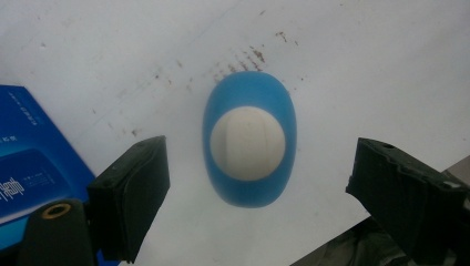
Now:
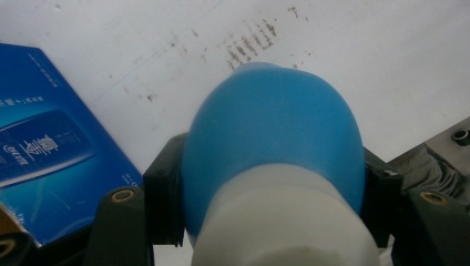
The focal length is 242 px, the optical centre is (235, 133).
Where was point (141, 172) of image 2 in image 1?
hidden
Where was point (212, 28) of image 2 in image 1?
[197, 57]
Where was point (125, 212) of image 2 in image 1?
on the gripper
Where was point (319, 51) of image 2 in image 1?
[313, 75]
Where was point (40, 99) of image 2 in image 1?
[12, 138]
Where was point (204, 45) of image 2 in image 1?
[189, 76]
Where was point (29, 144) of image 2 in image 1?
out of view
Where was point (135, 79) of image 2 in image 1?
[119, 113]
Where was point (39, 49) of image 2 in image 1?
[24, 87]
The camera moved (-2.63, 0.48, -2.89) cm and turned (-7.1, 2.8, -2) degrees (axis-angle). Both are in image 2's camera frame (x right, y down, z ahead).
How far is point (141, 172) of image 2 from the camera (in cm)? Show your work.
In image 1: hidden, so can't triangulate
Depth ~ 35.1 cm
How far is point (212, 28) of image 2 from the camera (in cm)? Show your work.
In image 1: (197, 57)
Lens distortion: small
Without the rotation = (197, 57) rotated by (7.1, -2.8, 2) degrees = (186, 20)
Shift in x = 186 - 212 = -26 px
Pixels from centre = 186 - 235 = -49 px
Depth = (focal length * move right - pixels from centre * move ahead) / shift = (242 * (-2.63) - (-49) * (-2.89)) / (-26) = (-636.46 - 141.61) / (-26) = -778.07 / (-26) = 29.9 cm
